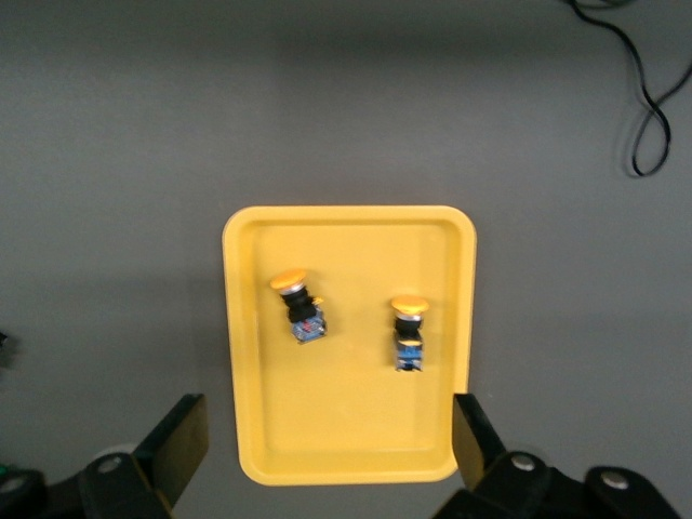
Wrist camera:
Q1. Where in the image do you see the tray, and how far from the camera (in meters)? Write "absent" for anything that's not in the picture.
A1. (347, 423), 0.52 meters

